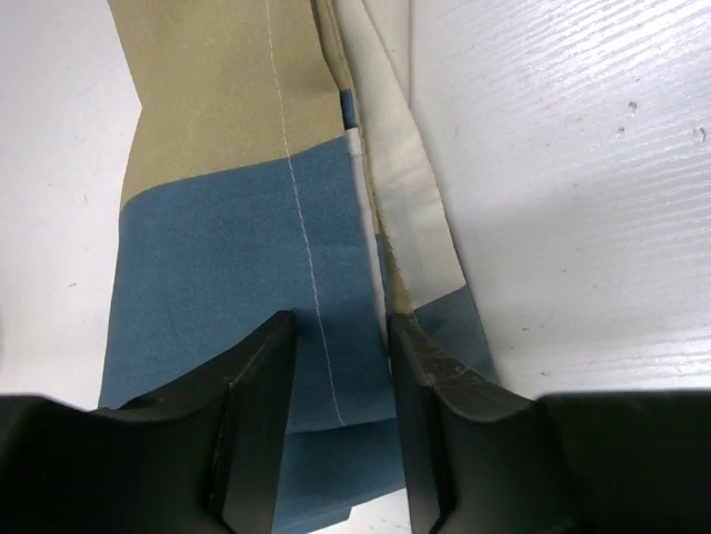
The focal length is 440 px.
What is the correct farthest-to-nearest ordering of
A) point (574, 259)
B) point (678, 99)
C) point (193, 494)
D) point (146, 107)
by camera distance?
point (146, 107) → point (574, 259) → point (678, 99) → point (193, 494)

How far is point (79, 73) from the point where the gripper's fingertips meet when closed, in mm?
192

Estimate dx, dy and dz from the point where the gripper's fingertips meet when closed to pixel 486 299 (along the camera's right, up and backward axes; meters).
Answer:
(0.050, 0.007, -0.001)

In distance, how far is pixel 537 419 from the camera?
36 mm

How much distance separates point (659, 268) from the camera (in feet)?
0.406

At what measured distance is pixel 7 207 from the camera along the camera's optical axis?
0.940ft

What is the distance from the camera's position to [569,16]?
11.7 centimetres

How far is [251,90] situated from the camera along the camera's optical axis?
0.136 m

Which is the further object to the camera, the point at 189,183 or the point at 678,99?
the point at 189,183

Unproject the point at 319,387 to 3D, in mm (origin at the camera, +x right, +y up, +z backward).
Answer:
(-12, -34, -131)

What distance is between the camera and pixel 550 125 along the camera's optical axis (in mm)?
127

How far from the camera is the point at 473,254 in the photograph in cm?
14.8

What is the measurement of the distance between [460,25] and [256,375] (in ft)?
0.382

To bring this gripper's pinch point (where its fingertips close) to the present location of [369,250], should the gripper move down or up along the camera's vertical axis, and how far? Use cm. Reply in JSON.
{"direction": "up", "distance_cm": 2.3}

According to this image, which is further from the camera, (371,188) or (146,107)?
(146,107)

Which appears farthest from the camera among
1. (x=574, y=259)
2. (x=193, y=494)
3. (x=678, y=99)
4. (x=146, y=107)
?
(x=146, y=107)

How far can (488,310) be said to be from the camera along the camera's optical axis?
0.496 feet

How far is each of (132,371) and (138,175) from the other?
67mm

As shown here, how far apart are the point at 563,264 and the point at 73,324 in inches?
11.73

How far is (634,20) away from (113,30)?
20.9 cm

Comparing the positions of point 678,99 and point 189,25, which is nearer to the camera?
point 678,99

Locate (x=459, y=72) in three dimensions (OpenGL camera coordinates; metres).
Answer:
(0.031, 0.062, -0.134)

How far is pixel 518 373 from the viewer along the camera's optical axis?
0.152m

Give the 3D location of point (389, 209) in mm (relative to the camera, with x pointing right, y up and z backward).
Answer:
(10, 20, -139)

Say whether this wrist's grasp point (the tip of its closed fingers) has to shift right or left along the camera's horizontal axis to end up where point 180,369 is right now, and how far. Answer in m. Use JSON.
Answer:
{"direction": "left", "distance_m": 0.051}

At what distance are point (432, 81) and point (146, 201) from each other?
0.103m
